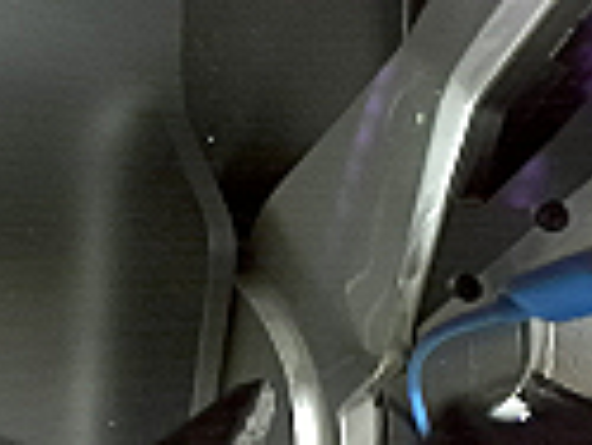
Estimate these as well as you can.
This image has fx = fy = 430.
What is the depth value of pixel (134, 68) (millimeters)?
Somewhere near 162 mm.
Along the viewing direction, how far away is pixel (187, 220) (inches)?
Roughly 6.0 in from the viewpoint.
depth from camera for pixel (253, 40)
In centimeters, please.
Estimated at 22.8 cm.
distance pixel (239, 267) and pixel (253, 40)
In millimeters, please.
Around 130 mm.
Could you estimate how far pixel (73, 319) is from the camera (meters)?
Maybe 0.163 m.
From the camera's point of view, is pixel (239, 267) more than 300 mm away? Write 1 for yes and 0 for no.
0
